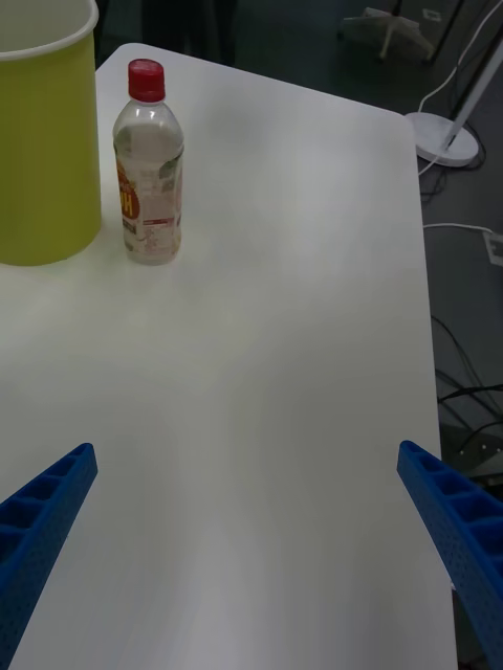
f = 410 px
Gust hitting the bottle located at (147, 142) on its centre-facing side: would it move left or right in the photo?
Left

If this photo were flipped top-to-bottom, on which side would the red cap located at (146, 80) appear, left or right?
Left

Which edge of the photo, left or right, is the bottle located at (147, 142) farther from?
Right

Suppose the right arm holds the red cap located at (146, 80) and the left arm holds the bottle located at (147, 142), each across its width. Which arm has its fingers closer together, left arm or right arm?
Right arm

